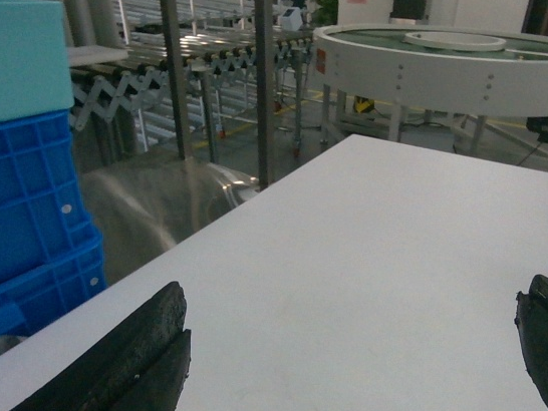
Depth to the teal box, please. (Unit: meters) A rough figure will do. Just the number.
0.38
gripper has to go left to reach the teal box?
Yep
